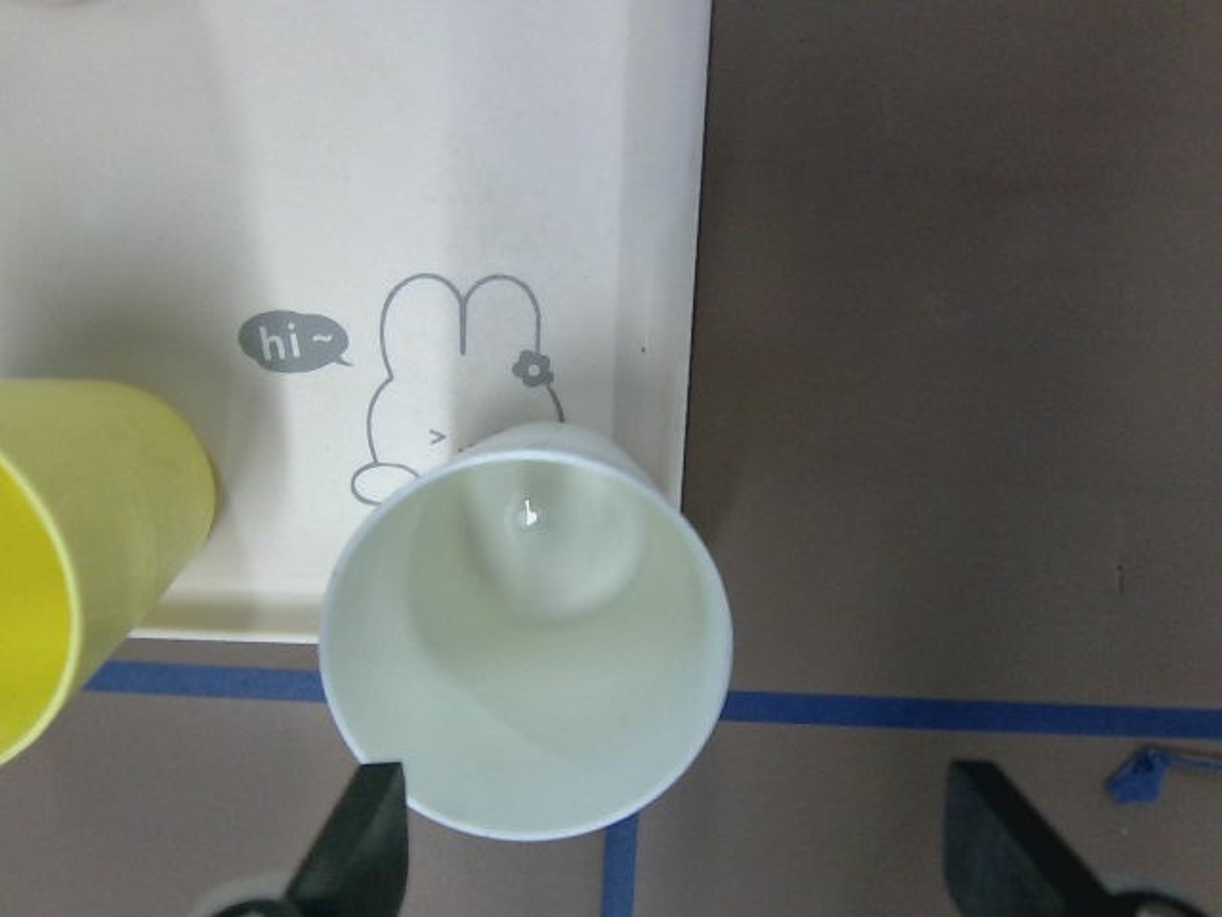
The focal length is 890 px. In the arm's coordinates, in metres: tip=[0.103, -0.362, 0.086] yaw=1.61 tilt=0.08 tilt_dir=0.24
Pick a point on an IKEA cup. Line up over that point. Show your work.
IKEA cup: at (524, 644)
Going straight down, the gripper lands at: (679, 747)
Error right in the image ≈ -0.037 m
Error up in the image ≈ -0.006 m (as if seen from straight overhead; perspective puts the point's pixel above the landing spot)
Image right, in the arm's axes = (cos(yaw), sin(yaw)) = (cos(1.61), sin(1.61)) = (-0.039, 0.999)
Image up, in the arm's axes = (-sin(yaw), cos(yaw)) = (-0.999, -0.039)
Move = error right × image right + error up × image up = -0.037 × (-0.039, 0.999) + (-0.006) × (-0.999, -0.039) = (0.007, -0.037) m
New position = tip + move = (0.103, -0.362) + (0.007, -0.037) = (0.110, -0.399) m
Distance to move = √(0.007² + (-0.037)²) = 0.038 m
Lined up already (within 0.02 m)? 0.038 ≥ 0.02, so no
